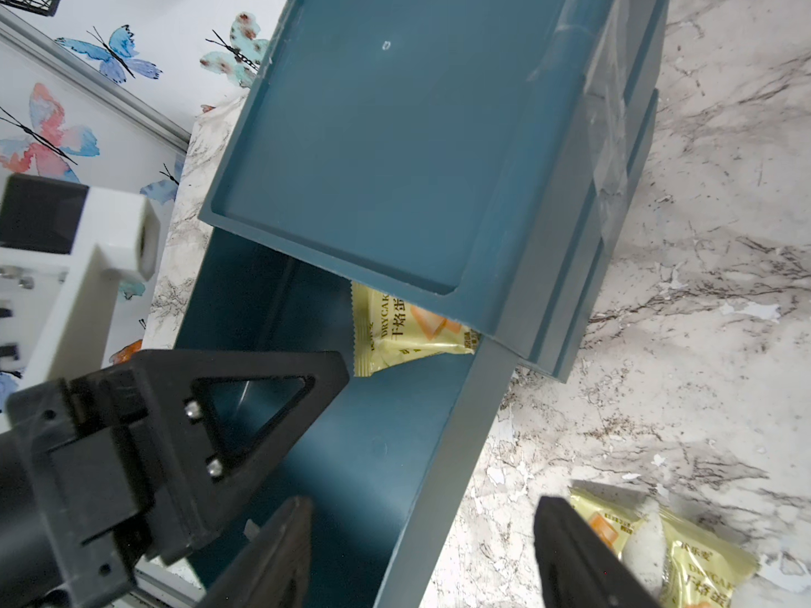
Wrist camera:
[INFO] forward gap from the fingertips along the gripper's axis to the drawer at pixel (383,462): 0.086 meters
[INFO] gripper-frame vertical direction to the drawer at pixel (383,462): down
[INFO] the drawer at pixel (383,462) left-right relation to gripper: left
